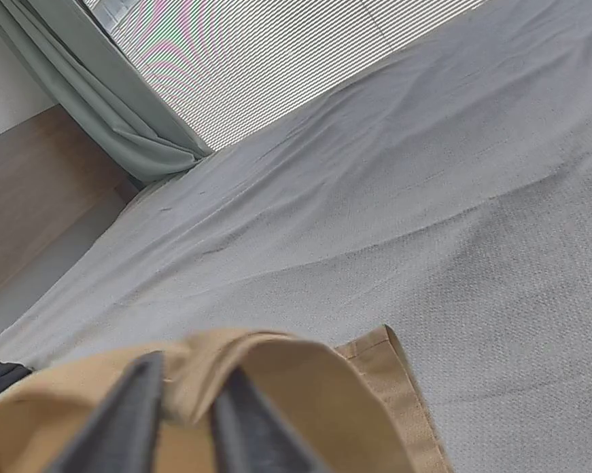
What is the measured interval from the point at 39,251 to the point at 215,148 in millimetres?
681

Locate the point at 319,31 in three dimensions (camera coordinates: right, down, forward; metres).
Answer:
(0.093, -0.562, 0.905)

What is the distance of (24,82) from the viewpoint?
0.95 meters

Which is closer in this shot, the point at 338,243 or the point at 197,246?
the point at 338,243

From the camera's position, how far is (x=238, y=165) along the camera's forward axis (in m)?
0.79

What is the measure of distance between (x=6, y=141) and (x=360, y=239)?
1123 mm

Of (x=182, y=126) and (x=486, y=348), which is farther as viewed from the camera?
(x=182, y=126)

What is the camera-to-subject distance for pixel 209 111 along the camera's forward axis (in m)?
1.09

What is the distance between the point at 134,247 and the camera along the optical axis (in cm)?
68.9

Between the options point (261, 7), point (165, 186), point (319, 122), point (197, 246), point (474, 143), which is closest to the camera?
point (474, 143)

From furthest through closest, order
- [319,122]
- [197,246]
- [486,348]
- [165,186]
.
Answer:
[165,186] → [319,122] → [197,246] → [486,348]

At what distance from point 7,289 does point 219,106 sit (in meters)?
0.87

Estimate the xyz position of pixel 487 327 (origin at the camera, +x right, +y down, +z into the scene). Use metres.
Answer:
(0.109, 0.053, 0.199)

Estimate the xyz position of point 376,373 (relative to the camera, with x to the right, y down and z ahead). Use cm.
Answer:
(4.8, 7.8, 20.7)

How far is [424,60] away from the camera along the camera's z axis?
24.54 inches

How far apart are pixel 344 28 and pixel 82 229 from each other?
102.2cm

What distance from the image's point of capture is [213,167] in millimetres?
937

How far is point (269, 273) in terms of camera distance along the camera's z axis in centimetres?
36.7

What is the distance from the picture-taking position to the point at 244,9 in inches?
34.67

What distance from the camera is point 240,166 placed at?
77.4cm

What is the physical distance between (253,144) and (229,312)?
0.62m

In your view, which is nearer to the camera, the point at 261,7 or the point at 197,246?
the point at 197,246

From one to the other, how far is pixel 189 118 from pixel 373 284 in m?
1.03
